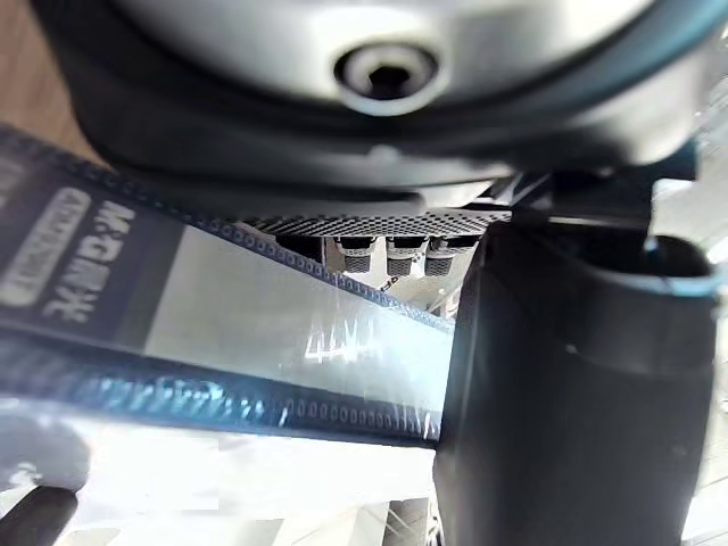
Prompt: I want to know how far the point at (204, 360) is from the camera. (Unit: centimeters) Leave out the unit.
Response: 6.2

Prompt: Checking: how far is the point at (383, 212) from my camera right now? (Unit: centimeters) Leave out the unit.
Response: 6.0

Prompt: The point at (655, 370) — depth? (Unit: centimeters) Leave out the unit.
Response: 4.7

Prompt: How far back from the lens is the point at (407, 449)? (Unit: centimeters) Leave out the unit.
Response: 8.6

Prompt: How far would I have to move to get from the point at (655, 370) to the point at (383, 212) in a straight line? (Unit: centimeters) Leave out the unit.
Response: 4.7

